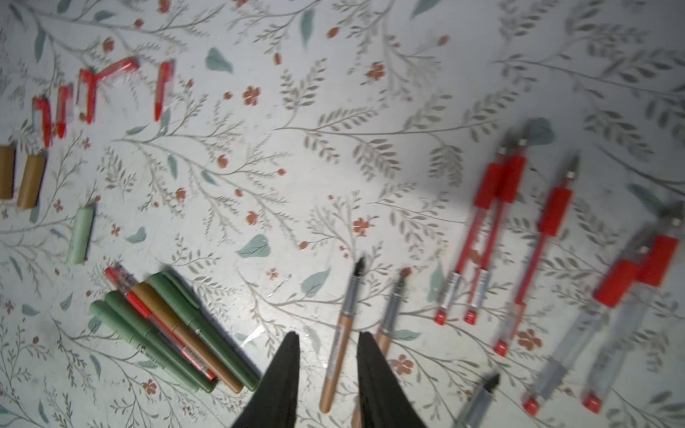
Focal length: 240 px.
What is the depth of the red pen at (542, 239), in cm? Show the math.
Real span ≈ 13.7 cm
Edge pixels: (497, 353), (577, 155)
Span in pixels = √((577 − 497)² + (353 − 155)²) = 214 px
Depth = focal length × real span ÷ span in pixels = 240 × 13.7 ÷ 214 = 15.4 cm
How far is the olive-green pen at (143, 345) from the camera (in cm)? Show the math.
Real span ≈ 13.7 cm
Edge pixels: (92, 302), (197, 391)
Span in pixels = √((197 − 92)² + (391 − 302)²) = 138 px
Depth = focal length × real span ÷ span in pixels = 240 × 13.7 ÷ 138 = 23.8 cm
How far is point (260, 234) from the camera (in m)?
0.21
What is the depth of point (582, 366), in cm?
16.1
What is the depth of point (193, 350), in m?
0.22
